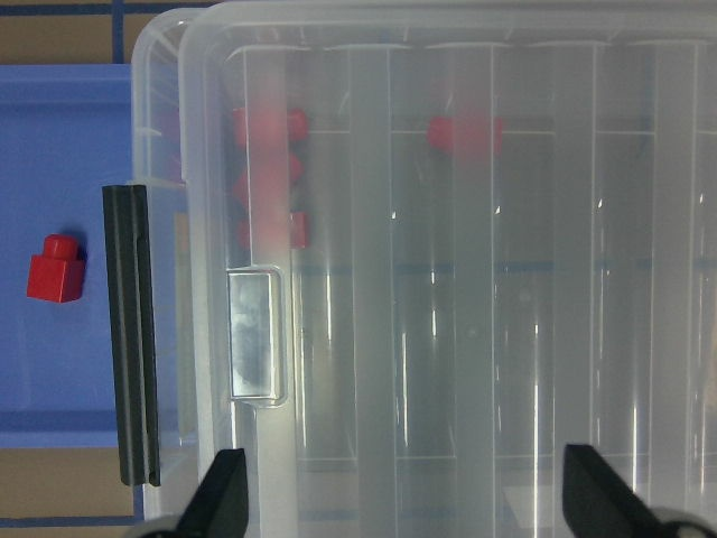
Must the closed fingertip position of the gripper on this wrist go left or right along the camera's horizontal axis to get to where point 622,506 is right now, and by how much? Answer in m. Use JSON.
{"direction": "right", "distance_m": 0.045}

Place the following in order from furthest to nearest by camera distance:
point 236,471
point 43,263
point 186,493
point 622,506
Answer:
point 43,263 > point 186,493 > point 236,471 > point 622,506

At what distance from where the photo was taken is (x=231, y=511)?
0.130 metres

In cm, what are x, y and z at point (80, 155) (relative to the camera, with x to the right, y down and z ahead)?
(-25.4, -10.5, 46.8)

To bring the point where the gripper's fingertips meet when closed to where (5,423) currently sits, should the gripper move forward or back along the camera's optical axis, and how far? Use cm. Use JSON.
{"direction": "forward", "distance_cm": 31.4}

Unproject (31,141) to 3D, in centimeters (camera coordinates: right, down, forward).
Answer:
(-29.7, -11.6, 46.6)

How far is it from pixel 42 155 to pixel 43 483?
307mm

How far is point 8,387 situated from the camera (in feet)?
1.579

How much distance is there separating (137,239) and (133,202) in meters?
0.020

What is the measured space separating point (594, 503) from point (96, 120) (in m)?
0.488

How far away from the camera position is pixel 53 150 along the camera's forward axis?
467 mm

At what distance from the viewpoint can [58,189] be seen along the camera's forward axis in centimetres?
47.0

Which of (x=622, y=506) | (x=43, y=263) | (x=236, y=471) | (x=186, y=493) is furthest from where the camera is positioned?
(x=43, y=263)

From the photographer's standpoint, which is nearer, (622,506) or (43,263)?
(622,506)

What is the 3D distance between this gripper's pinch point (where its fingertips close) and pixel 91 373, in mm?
418

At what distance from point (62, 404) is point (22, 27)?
0.343 meters

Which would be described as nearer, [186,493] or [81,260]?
[186,493]

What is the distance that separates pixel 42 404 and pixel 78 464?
0.067 meters

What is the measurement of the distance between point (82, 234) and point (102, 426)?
0.576ft

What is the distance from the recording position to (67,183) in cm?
47.0

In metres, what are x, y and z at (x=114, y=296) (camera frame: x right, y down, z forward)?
(-0.137, 0.014, 0.290)

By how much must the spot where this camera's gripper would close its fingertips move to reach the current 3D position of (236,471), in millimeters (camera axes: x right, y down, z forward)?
(-45, -5, -25)

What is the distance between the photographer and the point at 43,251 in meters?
0.450

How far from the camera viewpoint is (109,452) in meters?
0.488

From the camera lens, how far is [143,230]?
288mm

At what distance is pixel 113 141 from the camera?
46.7 centimetres
